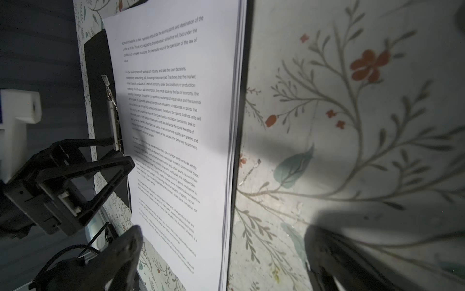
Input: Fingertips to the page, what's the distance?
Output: 157 mm.
